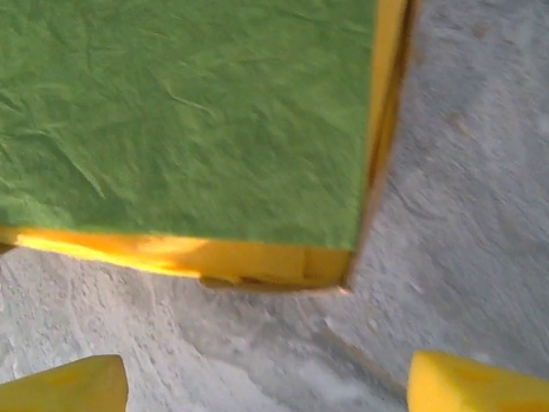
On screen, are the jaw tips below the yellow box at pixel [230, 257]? Yes.
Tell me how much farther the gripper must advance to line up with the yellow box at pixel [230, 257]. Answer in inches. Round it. Approx. 4 inches.
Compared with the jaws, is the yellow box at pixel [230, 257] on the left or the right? Left.
